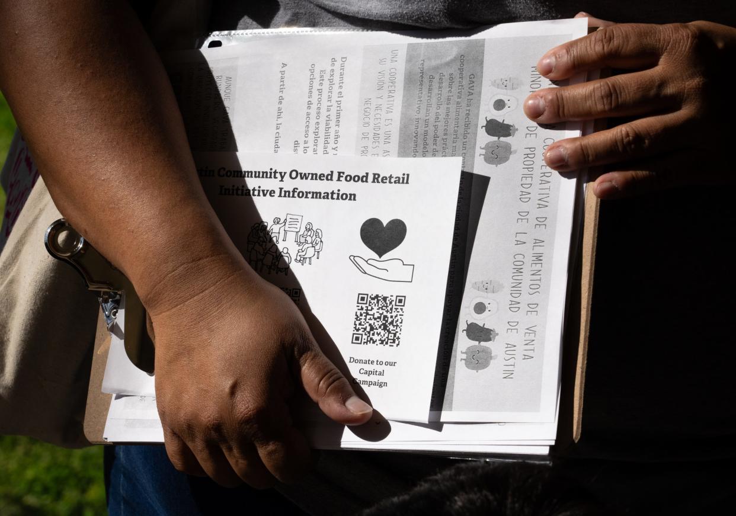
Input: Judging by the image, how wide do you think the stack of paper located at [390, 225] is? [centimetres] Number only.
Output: 25.5
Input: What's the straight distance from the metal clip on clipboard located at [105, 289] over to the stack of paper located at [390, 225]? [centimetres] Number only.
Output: 17.5
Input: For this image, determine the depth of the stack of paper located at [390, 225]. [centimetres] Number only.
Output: 50.4
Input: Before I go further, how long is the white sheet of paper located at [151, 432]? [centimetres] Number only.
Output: 24.9
